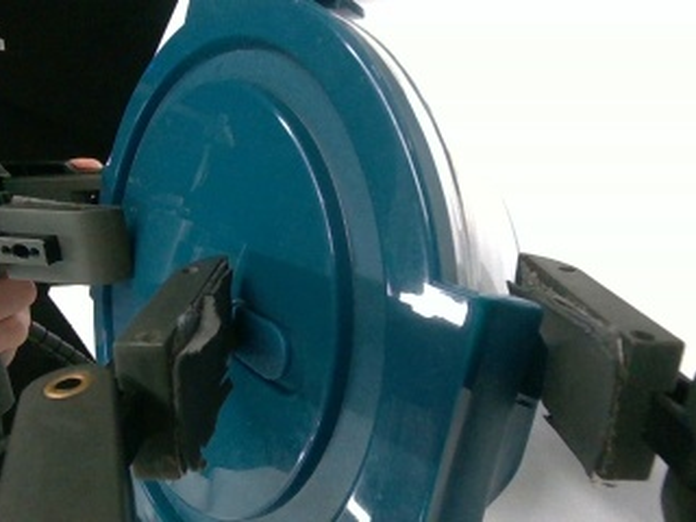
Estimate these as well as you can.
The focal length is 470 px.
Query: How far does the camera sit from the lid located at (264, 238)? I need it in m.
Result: Approximately 0.089m
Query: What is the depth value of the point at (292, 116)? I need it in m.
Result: Approximately 0.084m
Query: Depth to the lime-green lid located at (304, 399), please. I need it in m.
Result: The camera can't see the lime-green lid from here.
